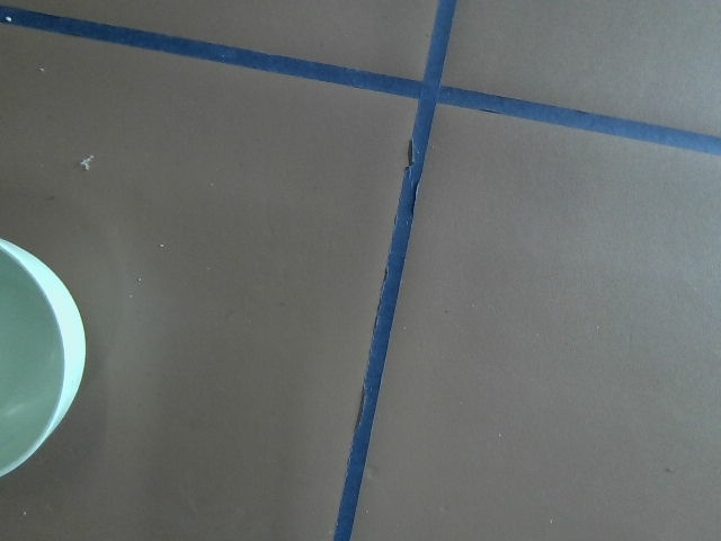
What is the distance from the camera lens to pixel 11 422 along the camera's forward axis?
0.987 ft

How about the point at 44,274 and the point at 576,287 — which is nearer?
the point at 44,274

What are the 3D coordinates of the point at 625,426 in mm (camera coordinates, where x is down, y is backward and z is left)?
(95, -312, -158)

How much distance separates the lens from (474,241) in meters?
0.31

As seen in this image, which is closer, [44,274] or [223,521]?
[44,274]

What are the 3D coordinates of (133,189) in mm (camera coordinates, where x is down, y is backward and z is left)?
(-47, -309, 136)

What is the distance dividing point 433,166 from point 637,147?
4.67 inches

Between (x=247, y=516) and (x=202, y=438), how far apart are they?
0.182 feet

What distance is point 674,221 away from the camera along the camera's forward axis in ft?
1.00

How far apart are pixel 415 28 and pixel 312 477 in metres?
0.27

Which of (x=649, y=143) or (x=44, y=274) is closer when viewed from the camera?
(x=44, y=274)

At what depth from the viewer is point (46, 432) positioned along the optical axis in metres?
0.26

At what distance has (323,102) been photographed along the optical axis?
304 mm

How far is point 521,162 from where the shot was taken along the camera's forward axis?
0.998 feet

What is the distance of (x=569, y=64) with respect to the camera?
0.30m

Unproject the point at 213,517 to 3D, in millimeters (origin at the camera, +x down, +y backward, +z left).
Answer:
(153, -320, 91)

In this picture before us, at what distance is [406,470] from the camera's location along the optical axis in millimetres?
316

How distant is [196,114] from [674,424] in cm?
33.9

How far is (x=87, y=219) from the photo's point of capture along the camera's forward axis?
311 mm

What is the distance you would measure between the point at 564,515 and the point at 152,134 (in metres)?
0.34

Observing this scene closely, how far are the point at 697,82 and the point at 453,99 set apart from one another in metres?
0.14
